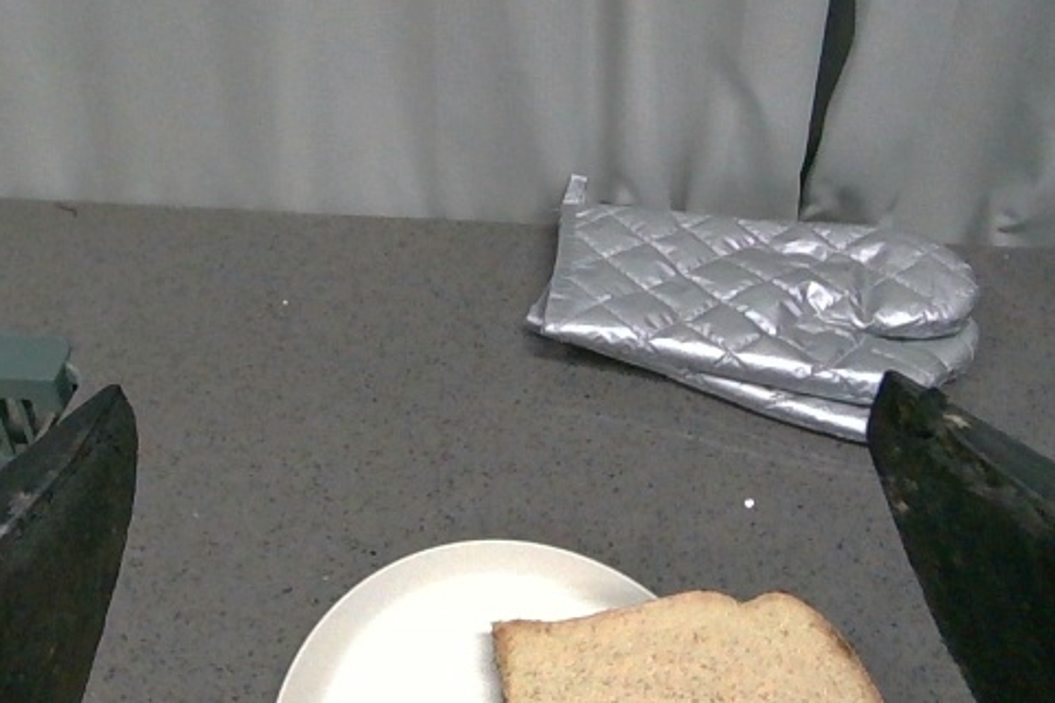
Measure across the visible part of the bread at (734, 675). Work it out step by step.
Physical size ≈ 13.8 cm
Edges: (500, 675), (867, 675)
Apparent size = 867 - 500 = 367 px
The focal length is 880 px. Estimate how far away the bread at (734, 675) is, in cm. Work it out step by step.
Depth = focal length * physical size / apparent size = 880 * 13.8 / 367 = 33.1 cm
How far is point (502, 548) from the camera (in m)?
0.399
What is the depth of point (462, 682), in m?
0.360
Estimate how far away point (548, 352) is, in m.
0.538
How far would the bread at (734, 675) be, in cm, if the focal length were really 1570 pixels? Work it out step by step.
Depth = focal length * physical size / apparent size = 1570 * 13.8 / 367 = 59.0 cm
